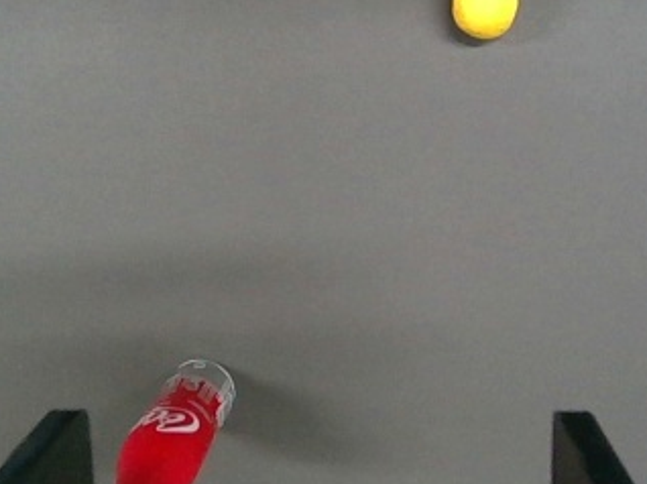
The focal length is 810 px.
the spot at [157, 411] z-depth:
548 mm
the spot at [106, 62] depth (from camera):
573 mm
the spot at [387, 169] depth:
576 mm
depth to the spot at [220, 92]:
572 mm
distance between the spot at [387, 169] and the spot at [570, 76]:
145 mm
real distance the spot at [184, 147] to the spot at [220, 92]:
48 mm
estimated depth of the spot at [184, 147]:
584 mm
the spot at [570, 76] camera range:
547 mm
